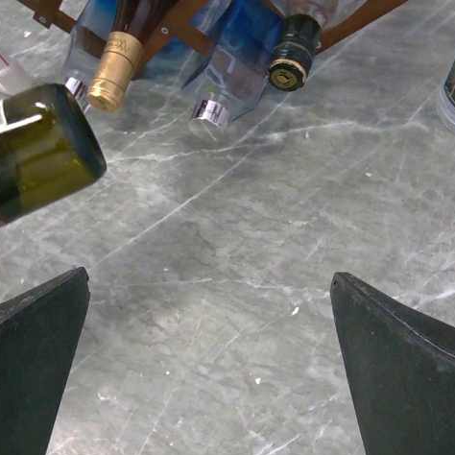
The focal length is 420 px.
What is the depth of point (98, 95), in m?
0.337
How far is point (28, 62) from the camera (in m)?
0.566
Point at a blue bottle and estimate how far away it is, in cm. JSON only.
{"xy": [226, 82], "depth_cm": 37.0}
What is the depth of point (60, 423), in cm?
36.4
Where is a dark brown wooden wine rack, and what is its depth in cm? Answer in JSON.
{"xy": [175, 26], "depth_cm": 41.2}
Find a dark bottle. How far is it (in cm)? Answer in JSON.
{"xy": [127, 58], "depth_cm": 34.6}
